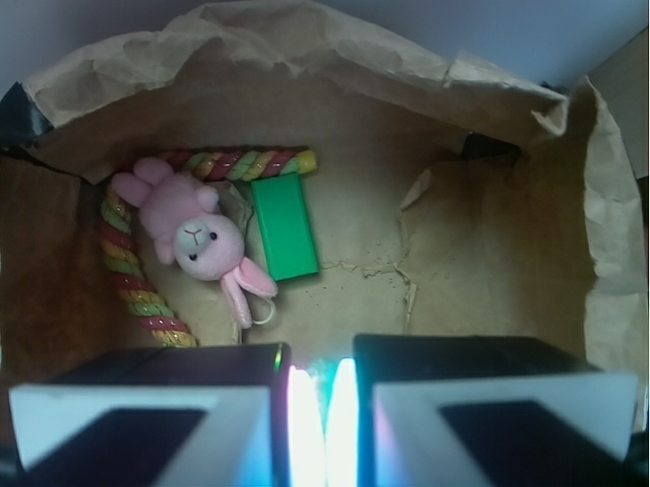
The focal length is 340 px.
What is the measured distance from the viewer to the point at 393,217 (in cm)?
22.2

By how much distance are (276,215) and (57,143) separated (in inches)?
4.75

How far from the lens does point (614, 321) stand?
101mm

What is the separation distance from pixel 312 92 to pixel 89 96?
4.21 inches

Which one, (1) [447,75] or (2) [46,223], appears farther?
(2) [46,223]

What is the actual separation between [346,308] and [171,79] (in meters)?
0.16

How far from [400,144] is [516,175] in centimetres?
7.2

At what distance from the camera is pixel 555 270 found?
173 millimetres

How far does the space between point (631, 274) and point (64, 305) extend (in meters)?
0.28

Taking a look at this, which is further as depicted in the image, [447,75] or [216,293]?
[216,293]

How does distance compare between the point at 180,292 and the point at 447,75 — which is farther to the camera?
the point at 180,292

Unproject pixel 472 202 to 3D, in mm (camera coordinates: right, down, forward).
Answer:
(106, -29, 213)

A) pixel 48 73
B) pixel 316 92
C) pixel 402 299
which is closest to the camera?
pixel 48 73

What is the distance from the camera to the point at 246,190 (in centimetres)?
22.0

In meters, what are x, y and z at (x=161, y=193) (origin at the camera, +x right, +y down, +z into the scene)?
(-0.086, -0.032, 0.195)

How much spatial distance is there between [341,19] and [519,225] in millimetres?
155

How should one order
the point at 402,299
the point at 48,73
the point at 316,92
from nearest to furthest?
1. the point at 48,73
2. the point at 316,92
3. the point at 402,299

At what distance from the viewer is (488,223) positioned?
0.21m

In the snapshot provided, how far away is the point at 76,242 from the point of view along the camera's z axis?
205mm

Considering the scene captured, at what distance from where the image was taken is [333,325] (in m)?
0.22

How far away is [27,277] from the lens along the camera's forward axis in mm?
175

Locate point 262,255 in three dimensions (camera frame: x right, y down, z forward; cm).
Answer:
(-3.0, 0.5, 21.7)

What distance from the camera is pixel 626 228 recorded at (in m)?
0.09
